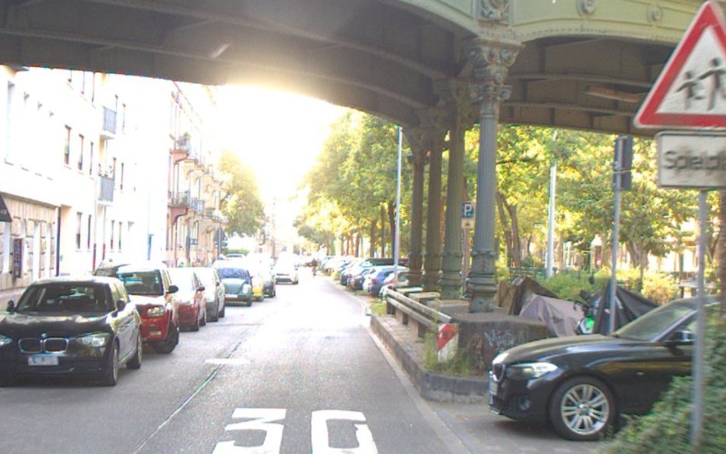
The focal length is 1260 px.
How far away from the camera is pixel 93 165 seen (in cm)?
4977

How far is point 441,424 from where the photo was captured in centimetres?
1357

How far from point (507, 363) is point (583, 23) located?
8.07m

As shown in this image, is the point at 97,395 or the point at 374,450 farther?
the point at 97,395

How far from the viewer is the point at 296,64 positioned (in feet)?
80.7

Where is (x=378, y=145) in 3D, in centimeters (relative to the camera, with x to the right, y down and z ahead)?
(57, -286, 4671)

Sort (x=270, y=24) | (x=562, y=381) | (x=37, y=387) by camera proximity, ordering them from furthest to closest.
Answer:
(x=270, y=24), (x=37, y=387), (x=562, y=381)

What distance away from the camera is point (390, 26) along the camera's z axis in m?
21.6

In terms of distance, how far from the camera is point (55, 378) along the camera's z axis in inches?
648

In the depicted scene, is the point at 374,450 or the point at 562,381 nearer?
the point at 374,450

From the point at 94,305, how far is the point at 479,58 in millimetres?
7062

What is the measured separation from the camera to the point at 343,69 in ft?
83.0

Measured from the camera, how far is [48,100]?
127ft

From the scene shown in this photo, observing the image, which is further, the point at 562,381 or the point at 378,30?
the point at 378,30

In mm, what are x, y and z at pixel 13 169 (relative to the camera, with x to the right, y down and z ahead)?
(-9379, -1490, 33257)

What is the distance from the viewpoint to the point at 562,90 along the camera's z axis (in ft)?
95.9

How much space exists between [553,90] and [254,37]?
8.14 meters

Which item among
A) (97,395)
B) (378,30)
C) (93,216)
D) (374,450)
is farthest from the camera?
(93,216)

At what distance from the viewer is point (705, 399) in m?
8.11

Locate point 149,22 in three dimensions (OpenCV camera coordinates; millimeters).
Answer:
(-3847, -3507, 22548)

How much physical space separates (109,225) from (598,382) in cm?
4463

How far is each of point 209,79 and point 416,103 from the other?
4552mm

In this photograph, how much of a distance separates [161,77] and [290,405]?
12.8 metres
